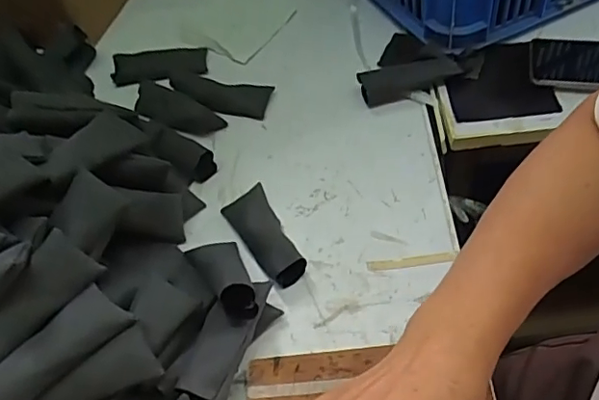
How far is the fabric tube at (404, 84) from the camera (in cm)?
57.7
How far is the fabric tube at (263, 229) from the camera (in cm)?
47.1
